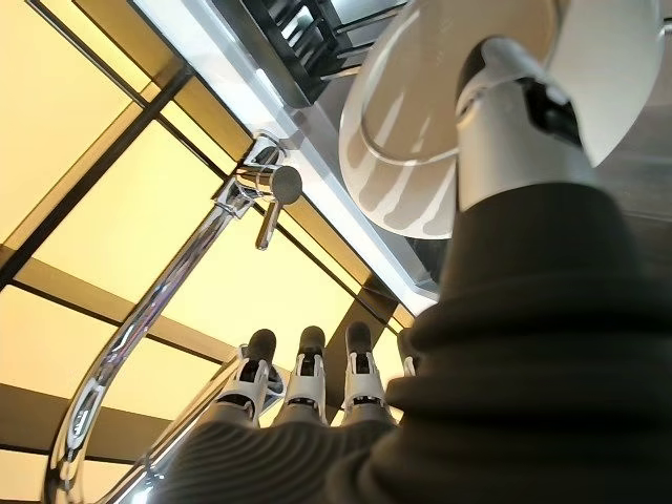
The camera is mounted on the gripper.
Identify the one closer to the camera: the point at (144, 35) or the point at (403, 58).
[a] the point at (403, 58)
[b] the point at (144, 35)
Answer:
a
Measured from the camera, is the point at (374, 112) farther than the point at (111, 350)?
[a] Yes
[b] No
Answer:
b
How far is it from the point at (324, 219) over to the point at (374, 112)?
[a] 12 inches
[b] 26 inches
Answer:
a
